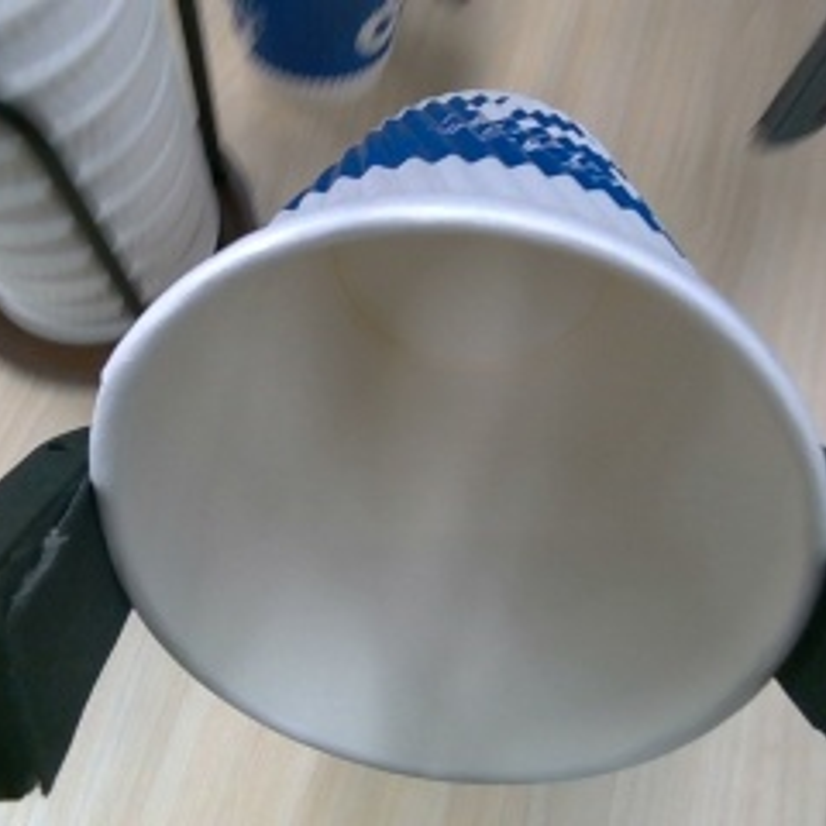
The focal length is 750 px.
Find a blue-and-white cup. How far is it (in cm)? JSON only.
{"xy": [318, 43], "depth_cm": 25.3}
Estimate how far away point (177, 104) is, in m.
0.188
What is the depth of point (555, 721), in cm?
9.3
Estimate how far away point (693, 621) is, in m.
0.088
